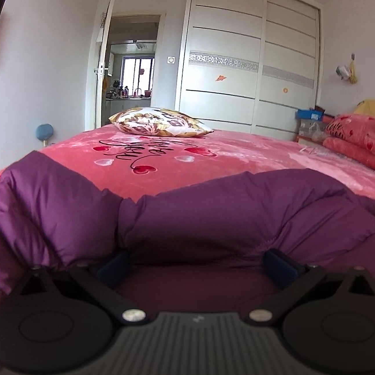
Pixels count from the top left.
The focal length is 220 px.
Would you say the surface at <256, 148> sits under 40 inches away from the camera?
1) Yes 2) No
1)
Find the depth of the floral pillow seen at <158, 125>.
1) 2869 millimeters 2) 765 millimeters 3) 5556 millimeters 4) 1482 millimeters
2)
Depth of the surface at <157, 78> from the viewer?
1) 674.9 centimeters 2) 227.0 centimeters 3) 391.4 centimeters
2)
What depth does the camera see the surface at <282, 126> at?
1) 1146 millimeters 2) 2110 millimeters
2)
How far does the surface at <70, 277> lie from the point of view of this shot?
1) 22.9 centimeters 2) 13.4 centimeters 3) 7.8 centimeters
3)
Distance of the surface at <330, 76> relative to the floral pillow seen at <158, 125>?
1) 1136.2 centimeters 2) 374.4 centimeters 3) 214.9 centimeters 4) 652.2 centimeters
3)
